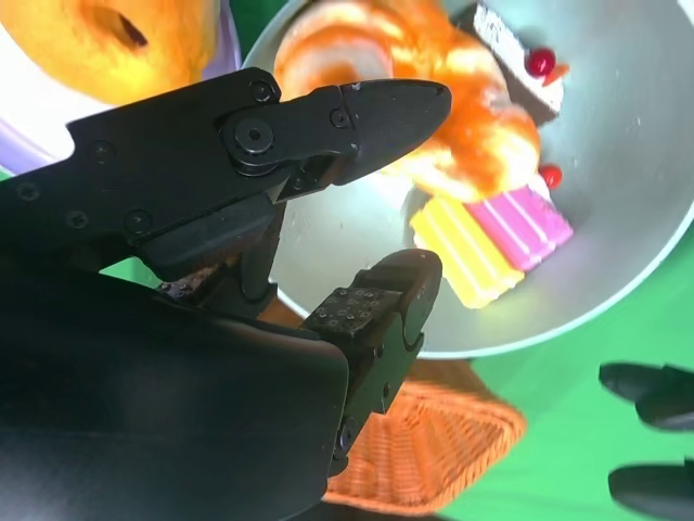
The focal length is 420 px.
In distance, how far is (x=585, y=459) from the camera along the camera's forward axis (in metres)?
0.458

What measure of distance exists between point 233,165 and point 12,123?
28.4 centimetres

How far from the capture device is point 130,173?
0.067 m

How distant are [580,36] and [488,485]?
0.505 m

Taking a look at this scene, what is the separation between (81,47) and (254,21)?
0.282ft

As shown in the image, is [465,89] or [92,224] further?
[465,89]

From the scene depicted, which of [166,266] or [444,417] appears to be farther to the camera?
[444,417]

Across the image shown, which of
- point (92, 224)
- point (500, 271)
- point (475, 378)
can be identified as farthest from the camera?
point (475, 378)

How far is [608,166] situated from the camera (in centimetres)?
21.3

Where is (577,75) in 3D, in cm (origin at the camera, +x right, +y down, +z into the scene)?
(10.8, -8.8, 20.0)

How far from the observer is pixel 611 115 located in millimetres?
200

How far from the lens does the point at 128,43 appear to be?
0.194 metres

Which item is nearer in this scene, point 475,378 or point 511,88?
point 511,88

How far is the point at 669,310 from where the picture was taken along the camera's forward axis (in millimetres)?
329

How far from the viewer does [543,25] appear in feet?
0.622

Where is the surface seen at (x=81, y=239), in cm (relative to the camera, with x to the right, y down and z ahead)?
(-4.1, -0.3, 6.3)

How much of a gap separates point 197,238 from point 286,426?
3.4cm

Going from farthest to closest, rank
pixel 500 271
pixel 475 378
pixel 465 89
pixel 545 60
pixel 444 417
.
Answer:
1. pixel 444 417
2. pixel 475 378
3. pixel 500 271
4. pixel 545 60
5. pixel 465 89

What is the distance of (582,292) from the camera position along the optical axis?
0.746 feet

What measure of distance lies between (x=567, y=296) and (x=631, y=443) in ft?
1.013

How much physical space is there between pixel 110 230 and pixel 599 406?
460mm

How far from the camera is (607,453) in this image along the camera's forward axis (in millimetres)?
445

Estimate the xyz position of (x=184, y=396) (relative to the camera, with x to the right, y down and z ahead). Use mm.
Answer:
(-22, 18, 54)
